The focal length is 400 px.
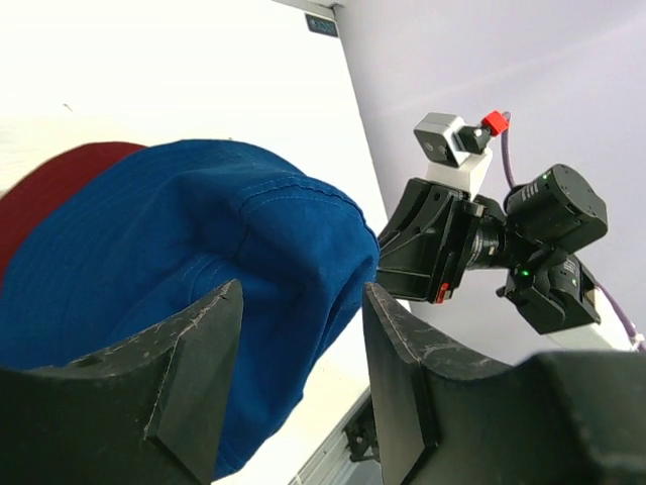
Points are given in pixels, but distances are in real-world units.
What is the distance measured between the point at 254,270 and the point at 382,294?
3.68 inches

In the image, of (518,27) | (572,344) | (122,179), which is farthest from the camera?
(518,27)

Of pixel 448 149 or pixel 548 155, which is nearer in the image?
pixel 448 149

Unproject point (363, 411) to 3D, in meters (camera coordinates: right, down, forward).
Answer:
(0.088, 0.299, 0.715)

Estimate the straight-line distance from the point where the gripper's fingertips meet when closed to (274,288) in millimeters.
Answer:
53

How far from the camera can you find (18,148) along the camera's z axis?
0.350 m

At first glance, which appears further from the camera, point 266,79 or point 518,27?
point 518,27

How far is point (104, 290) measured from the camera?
0.211 metres

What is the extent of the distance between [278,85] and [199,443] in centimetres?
63.2

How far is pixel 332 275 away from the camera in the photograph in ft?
0.624

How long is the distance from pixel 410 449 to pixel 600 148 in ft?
2.645

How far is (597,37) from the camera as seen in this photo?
648 millimetres

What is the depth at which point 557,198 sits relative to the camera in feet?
1.077

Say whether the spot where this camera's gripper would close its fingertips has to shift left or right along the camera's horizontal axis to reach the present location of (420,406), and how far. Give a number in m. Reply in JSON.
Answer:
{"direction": "right", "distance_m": 0.022}

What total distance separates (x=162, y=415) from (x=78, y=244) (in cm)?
19.1

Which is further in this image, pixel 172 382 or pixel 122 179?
pixel 122 179

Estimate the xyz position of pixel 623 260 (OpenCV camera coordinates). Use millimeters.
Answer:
(558, 25, 710)

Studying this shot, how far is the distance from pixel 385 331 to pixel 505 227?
0.325 m

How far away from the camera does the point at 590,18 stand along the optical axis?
646 mm

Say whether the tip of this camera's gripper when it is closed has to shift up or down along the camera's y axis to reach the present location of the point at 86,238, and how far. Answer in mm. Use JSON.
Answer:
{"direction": "up", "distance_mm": 21}

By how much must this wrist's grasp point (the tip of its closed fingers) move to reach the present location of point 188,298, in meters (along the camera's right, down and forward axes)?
(-0.059, 0.009, 0.050)

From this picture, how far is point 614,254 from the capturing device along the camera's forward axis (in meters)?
0.715

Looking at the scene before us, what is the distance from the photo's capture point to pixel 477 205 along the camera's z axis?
0.320 meters

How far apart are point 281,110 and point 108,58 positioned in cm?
27.7

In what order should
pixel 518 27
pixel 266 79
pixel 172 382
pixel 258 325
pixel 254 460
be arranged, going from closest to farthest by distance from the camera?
1. pixel 172 382
2. pixel 258 325
3. pixel 254 460
4. pixel 266 79
5. pixel 518 27

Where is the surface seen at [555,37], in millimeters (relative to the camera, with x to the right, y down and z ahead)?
(416, -361, 679)

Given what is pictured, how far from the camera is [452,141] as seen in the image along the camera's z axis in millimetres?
329
